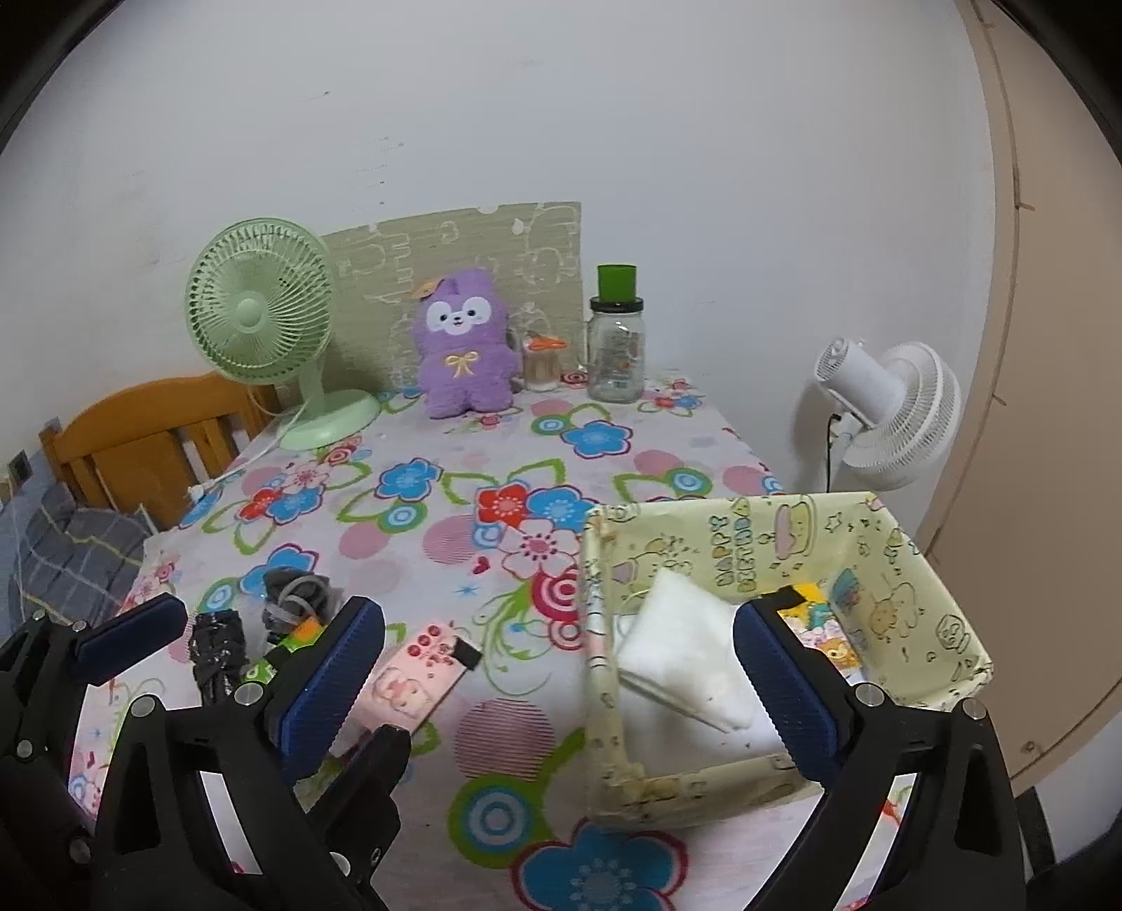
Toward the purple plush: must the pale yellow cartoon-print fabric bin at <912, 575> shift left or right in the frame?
Left
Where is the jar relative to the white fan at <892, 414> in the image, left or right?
Left
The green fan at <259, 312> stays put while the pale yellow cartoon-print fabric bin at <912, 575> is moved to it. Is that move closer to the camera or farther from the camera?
Farther
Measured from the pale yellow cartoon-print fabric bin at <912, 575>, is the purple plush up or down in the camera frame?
Up
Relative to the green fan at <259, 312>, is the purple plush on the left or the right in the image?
Right
